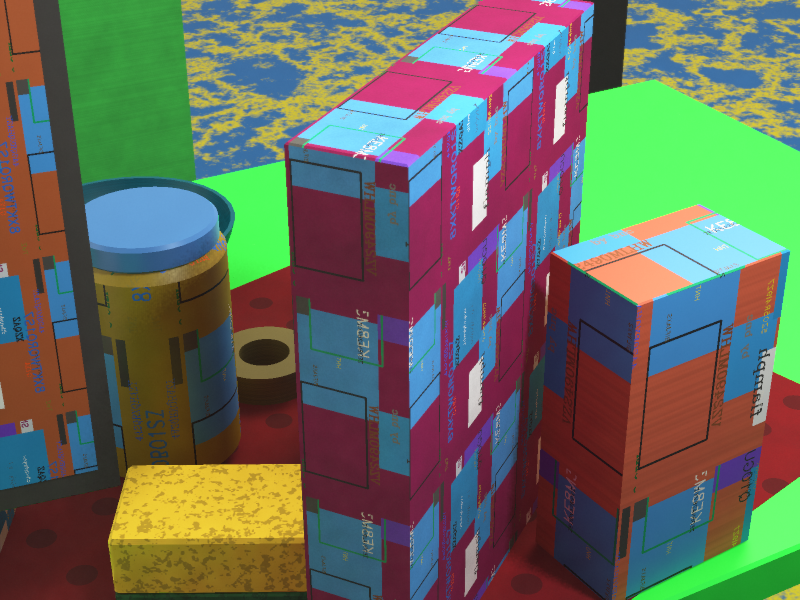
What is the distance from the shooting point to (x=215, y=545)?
27.06 inches

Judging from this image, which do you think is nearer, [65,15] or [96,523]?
[96,523]

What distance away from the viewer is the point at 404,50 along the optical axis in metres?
3.23

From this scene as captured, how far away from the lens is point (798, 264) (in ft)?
3.34

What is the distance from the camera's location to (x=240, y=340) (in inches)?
35.17

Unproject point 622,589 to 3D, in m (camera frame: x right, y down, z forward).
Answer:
(0.111, 0.144, 0.700)

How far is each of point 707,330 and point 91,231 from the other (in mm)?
320

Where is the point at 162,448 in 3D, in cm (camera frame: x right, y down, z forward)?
(-13.1, 8.2, 77.4)

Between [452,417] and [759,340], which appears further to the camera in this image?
[759,340]

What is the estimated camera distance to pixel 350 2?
3546mm

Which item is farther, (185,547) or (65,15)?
(65,15)

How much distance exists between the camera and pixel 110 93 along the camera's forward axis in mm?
2082

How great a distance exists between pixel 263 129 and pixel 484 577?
219.4 centimetres

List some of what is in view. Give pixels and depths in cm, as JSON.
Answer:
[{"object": "jar", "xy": [165, 326], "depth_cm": 73.8}, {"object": "sponge", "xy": [209, 533], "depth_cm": 69.1}]

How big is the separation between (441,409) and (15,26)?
23.1cm

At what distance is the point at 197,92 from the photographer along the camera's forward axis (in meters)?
3.00

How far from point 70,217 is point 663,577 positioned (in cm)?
35.6

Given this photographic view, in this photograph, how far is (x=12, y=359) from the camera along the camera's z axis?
1.874 feet
